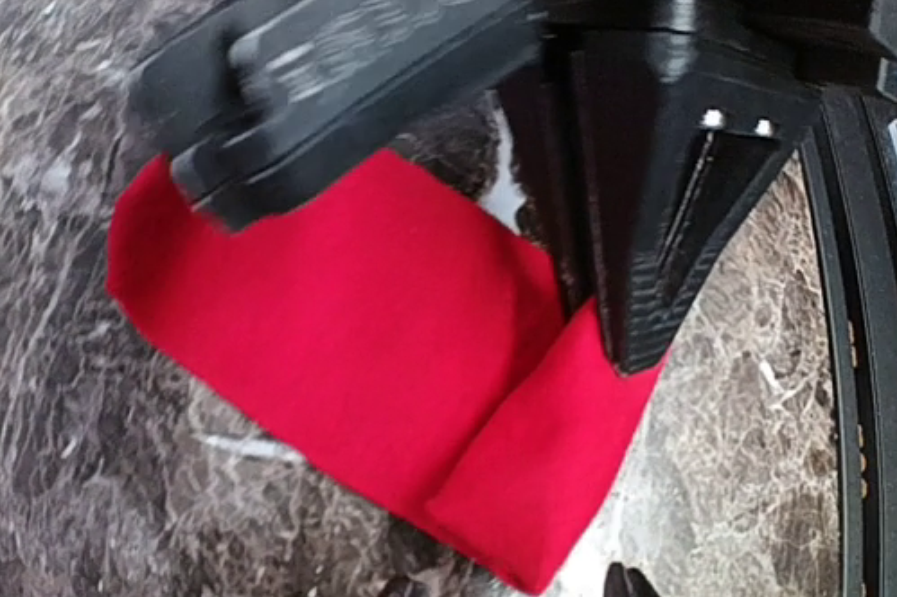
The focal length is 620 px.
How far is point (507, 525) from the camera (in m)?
0.123
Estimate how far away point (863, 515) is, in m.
0.162
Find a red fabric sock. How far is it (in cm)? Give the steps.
Location: (380, 324)
Endpoints: (296, 446), (465, 199)
Span in pixels = sqrt((465 - 296)^2 + (446 - 199)^2) = 299 px
Actual span ≈ 7.7 cm
Depth = focal length * actual span / span in pixels = 620 * 7.7 / 299 = 16.0 cm
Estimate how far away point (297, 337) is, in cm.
14.4
